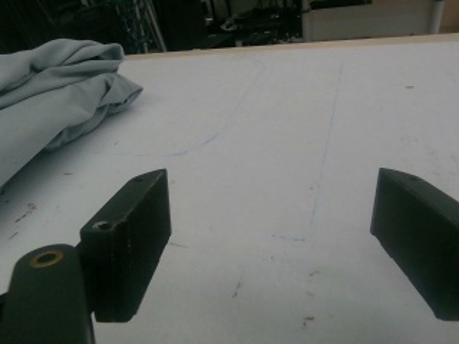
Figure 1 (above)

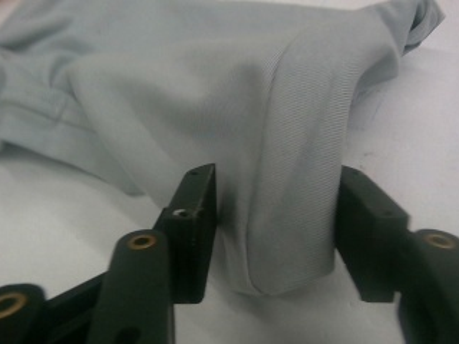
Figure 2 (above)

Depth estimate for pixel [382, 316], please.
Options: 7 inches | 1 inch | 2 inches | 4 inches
4 inches
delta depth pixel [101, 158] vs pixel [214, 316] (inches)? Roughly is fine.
2 inches.
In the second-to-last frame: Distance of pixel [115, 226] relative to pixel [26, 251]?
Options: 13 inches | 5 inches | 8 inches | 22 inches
5 inches
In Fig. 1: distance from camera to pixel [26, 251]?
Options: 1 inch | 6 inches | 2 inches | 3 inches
6 inches
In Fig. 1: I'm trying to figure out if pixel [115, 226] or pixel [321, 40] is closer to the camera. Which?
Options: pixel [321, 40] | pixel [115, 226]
pixel [115, 226]
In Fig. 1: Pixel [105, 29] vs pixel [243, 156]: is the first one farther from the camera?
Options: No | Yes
Yes
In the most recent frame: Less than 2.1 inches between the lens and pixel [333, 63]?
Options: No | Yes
No
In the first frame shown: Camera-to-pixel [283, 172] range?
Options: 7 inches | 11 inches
7 inches
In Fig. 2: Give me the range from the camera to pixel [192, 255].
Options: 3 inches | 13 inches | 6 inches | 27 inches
3 inches
